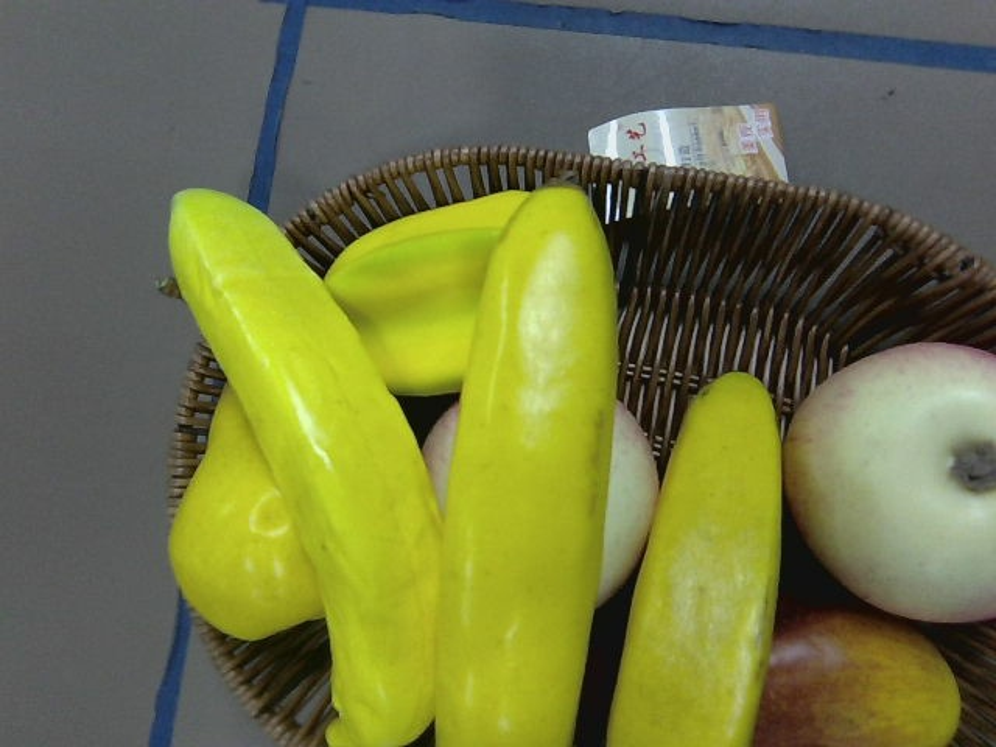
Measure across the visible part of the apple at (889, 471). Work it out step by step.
Physical size ≈ 7.6 cm
Endpoints: (889, 349), (889, 612)
Apparent size = 612 − 349 = 263 px
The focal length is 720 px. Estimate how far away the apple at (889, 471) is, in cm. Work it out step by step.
Distance = focal length × physical size / apparent size = 720 × 7.6 / 263 = 20.8 cm
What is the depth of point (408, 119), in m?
0.296
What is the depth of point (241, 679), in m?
0.251
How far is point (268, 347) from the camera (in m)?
0.199
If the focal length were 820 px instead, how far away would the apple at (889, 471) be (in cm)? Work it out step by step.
Distance = focal length × physical size / apparent size = 820 × 7.6 / 263 = 23.7 cm
